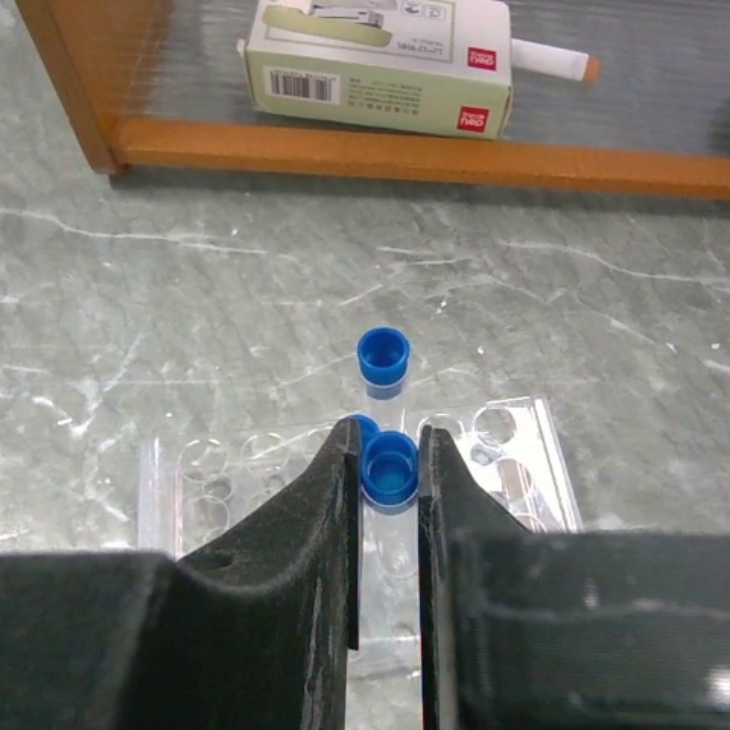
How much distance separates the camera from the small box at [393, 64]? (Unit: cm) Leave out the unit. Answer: 27.4
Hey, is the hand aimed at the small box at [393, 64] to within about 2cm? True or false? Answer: True
